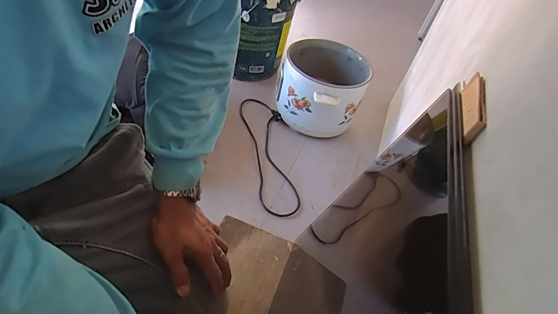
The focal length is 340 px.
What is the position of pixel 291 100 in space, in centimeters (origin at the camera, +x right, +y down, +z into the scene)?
(3.6, -15.8, 95.8)

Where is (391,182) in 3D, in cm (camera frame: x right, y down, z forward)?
(35.5, 8.0, 108.5)

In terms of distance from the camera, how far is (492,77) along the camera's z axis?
1.260 feet

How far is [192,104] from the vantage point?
43.8 centimetres

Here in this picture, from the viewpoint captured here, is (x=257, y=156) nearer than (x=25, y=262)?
No

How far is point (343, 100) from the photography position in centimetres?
91.5

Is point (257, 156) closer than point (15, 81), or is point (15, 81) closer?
point (15, 81)

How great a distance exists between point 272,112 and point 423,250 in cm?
57.3

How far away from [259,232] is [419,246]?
458mm

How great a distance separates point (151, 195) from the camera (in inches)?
19.40

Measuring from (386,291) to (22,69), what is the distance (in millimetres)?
836

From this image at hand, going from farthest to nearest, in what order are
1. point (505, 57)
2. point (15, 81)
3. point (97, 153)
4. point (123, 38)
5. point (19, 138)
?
point (97, 153) → point (505, 57) → point (123, 38) → point (19, 138) → point (15, 81)

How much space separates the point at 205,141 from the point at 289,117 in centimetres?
54.9

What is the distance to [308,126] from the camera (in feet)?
3.22

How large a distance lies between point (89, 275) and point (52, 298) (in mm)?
56

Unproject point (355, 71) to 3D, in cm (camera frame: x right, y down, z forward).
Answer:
(22.4, -25.1, 100.8)

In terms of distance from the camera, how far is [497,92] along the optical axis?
0.36 m

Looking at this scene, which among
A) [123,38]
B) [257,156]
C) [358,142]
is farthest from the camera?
[358,142]

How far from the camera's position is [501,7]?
0.45 m

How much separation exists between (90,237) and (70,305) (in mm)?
120

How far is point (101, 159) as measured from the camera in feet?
1.51

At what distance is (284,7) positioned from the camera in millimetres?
981

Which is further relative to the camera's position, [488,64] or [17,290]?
[488,64]
